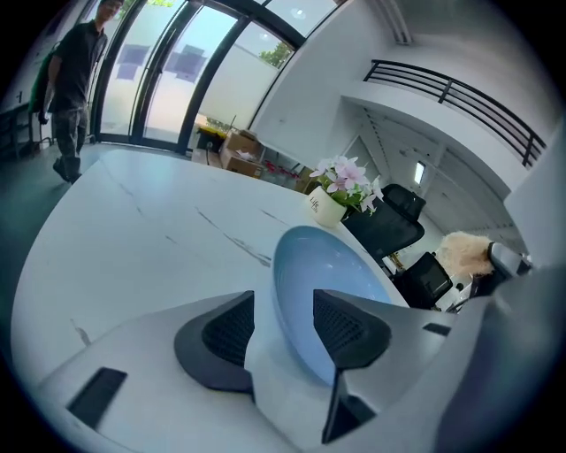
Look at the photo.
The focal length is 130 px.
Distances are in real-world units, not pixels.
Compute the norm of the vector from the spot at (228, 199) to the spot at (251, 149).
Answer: Approx. 188.0 cm
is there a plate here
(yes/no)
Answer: Yes
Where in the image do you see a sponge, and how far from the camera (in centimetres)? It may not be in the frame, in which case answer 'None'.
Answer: None
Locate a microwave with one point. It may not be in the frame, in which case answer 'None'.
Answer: None
